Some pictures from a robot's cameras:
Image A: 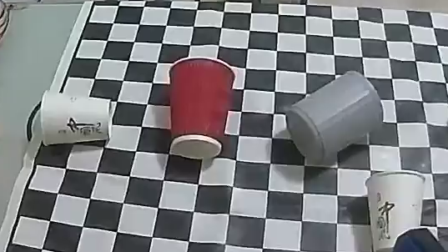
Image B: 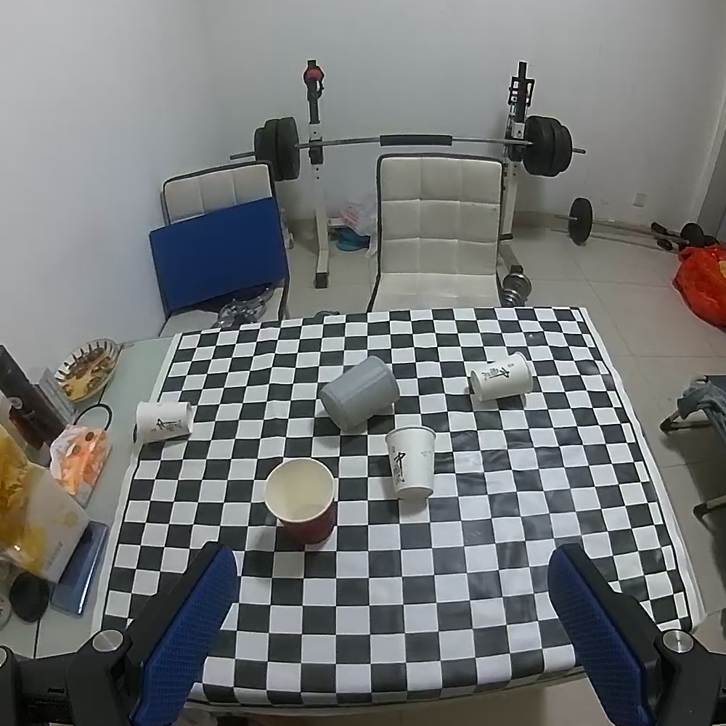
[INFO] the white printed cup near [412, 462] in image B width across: 2.5 inches
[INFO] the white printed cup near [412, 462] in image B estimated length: 4.2 inches
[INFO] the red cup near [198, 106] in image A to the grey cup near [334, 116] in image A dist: 6.7 inches
